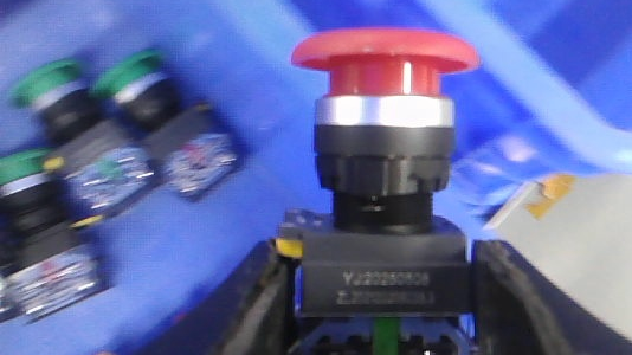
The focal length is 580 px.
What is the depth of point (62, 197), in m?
0.288
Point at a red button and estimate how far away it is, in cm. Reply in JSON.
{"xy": [372, 62], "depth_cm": 10.2}
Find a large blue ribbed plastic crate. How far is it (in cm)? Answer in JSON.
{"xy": [606, 4], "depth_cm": 40.2}
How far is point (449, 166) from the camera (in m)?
0.111
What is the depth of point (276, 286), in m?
0.097
